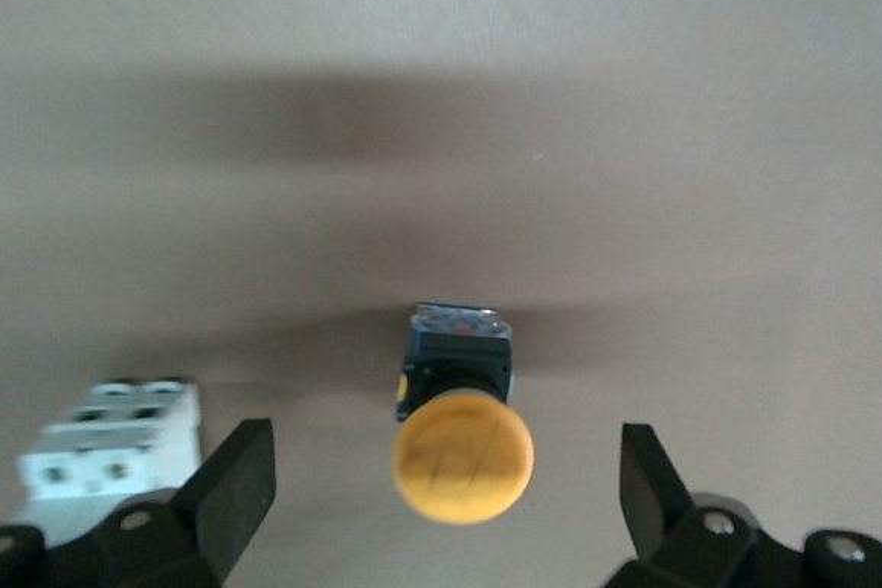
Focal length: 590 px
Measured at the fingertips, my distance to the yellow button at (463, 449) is 0.4 inches.
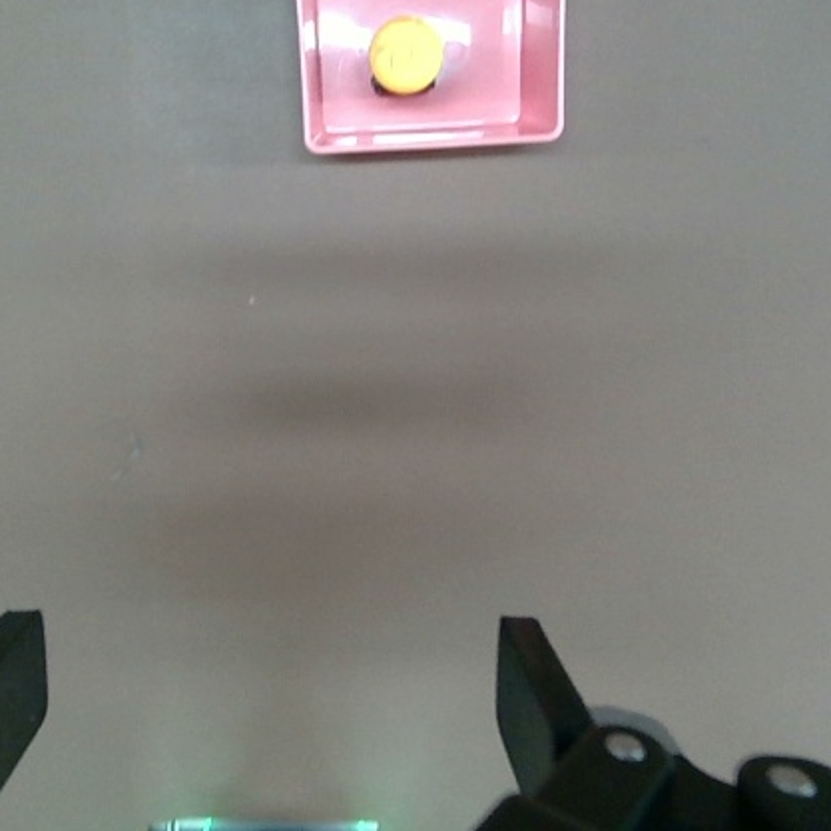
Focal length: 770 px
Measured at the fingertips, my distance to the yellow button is 13.0 inches.
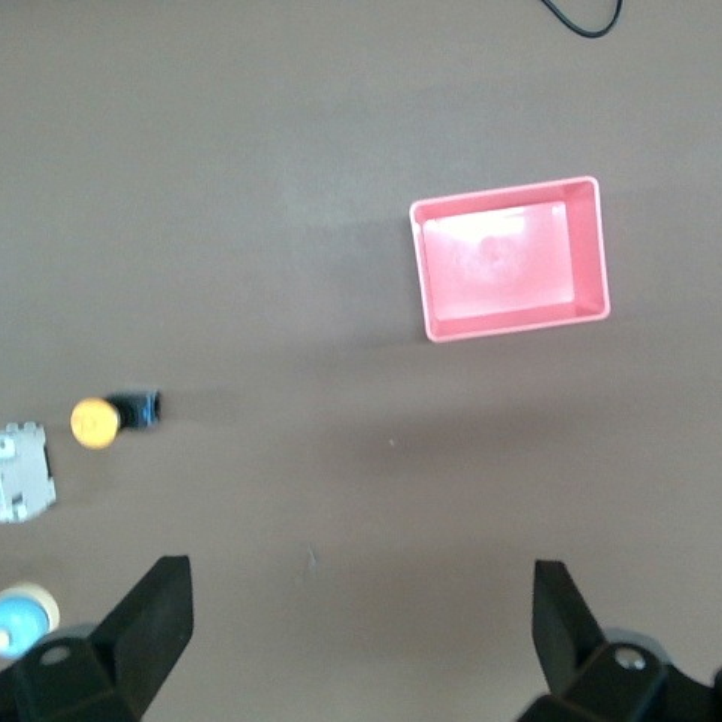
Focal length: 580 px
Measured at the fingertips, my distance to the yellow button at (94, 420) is 15.1 inches.
